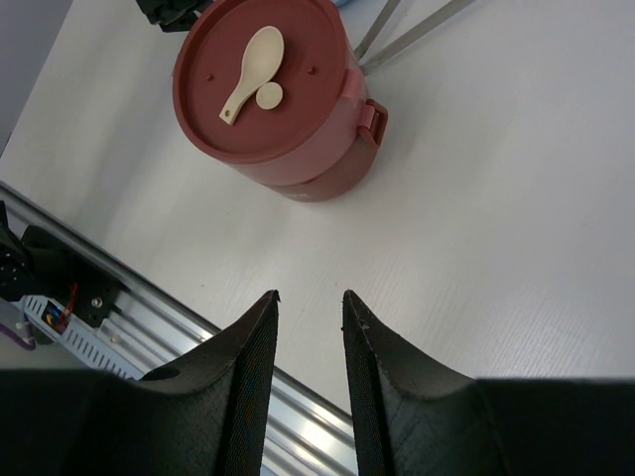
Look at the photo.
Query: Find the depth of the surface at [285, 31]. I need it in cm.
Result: About 29.2 centimetres
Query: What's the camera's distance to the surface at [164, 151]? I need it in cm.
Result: About 51.9 centimetres
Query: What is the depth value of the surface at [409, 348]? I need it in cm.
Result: About 9.1 centimetres
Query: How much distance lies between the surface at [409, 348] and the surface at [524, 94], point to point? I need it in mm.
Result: About 383 millimetres
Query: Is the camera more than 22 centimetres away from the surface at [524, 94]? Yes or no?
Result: Yes
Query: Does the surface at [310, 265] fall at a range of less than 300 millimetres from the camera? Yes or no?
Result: No
